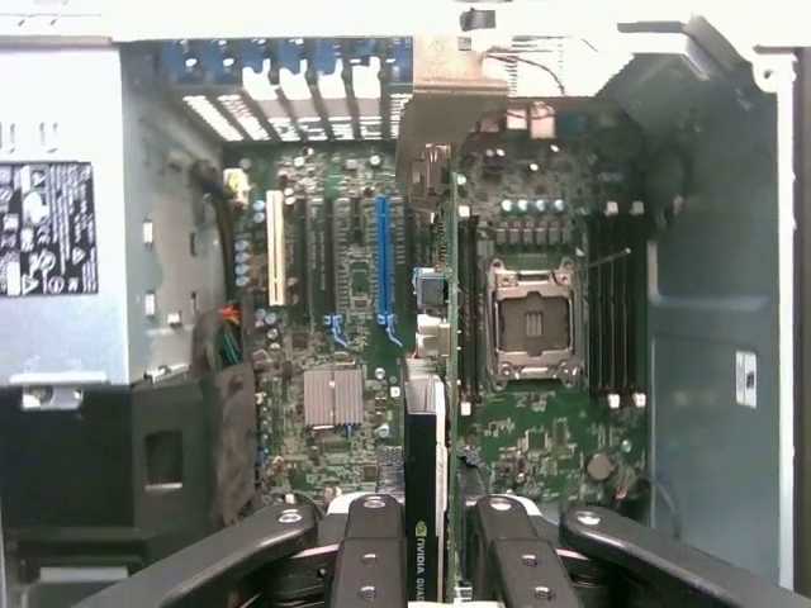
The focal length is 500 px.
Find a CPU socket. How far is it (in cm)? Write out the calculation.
Location: (534, 304)
Edges: (533, 271), (535, 379)
Size in pixels = √((535 - 533)² + (379 - 271)²) = 108 px
Actual size ≈ 8.5 cm
Depth = focal length × actual size / size in pixels = 500 × 8.5 / 108 = 39.4 cm
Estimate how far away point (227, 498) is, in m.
0.304
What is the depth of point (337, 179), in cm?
38.6
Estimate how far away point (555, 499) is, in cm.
39.7
